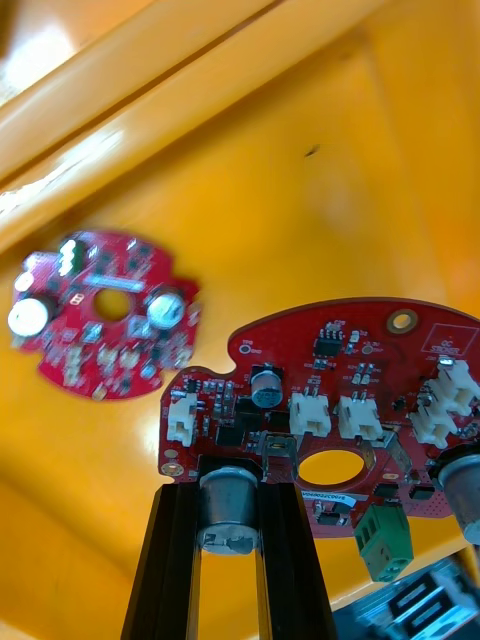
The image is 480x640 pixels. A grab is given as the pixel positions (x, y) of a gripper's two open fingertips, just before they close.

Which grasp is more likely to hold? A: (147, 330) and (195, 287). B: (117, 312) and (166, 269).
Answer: A

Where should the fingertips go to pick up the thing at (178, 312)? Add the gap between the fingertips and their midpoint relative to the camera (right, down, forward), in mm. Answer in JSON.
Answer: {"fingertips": [[128, 305], [203, 303]], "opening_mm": 38, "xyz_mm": [-32, -3, 201]}

